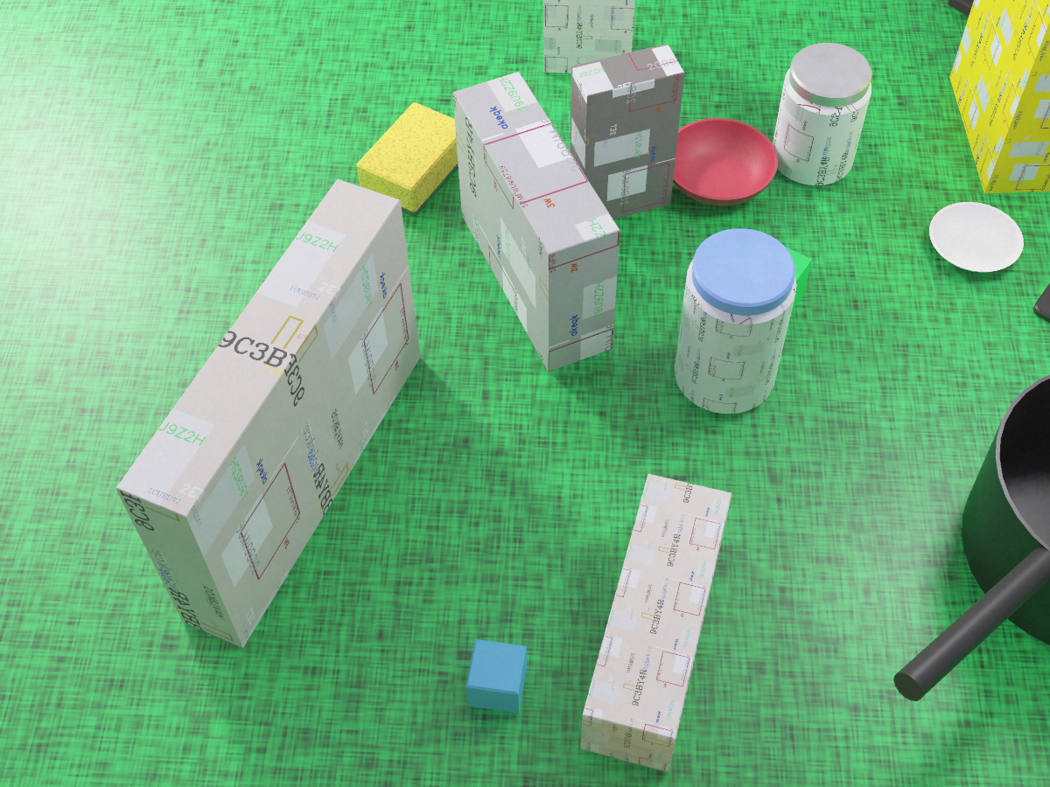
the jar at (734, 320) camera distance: 1080 millimeters
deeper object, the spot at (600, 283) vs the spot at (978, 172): the spot at (978, 172)
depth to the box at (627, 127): 1224 millimeters
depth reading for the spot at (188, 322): 1256 millimeters
